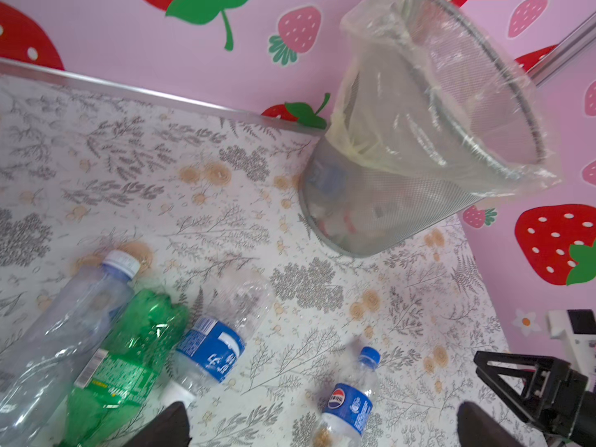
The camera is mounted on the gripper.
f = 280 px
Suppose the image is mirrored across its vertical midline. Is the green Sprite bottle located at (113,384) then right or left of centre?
Right.

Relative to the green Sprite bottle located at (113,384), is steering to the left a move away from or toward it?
Toward.

